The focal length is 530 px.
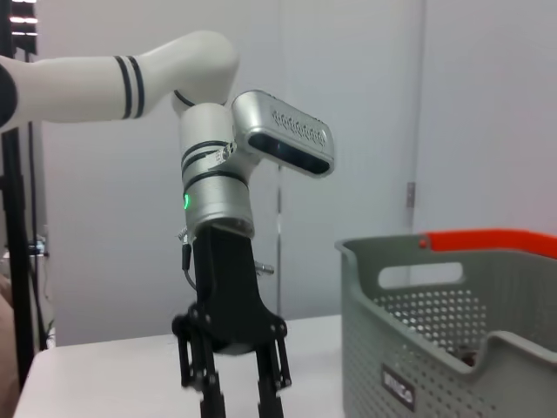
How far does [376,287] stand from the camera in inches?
24.64

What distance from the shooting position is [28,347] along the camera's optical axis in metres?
1.113

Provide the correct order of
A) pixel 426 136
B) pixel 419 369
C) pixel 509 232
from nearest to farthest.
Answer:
pixel 419 369, pixel 509 232, pixel 426 136

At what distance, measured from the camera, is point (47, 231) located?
2.906ft

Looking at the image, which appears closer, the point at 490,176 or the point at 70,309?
the point at 490,176

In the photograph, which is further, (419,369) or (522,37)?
(522,37)

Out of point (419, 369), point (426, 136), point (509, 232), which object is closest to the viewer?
point (419, 369)

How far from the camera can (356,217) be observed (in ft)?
3.157

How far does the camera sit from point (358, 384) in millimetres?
532

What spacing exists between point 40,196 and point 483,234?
34.66 inches

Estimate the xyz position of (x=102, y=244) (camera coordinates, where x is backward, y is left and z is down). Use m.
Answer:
(-0.890, 0.305, 0.055)

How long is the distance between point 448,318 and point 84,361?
487 mm

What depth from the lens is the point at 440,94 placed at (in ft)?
2.800

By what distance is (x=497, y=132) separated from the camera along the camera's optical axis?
0.733 m

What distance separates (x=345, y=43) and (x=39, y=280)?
79.9cm

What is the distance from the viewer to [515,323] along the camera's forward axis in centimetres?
65.5

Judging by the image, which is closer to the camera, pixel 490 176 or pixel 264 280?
pixel 490 176

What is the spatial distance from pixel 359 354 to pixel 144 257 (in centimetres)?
50.1

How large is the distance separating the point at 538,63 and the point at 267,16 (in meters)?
0.423

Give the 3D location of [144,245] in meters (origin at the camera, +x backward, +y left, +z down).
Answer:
(-0.904, 0.239, 0.058)

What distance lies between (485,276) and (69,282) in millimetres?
653

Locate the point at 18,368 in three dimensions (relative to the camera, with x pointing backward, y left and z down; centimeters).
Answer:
(-112.4, 56.0, 33.3)

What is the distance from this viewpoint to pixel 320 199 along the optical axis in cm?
94.9
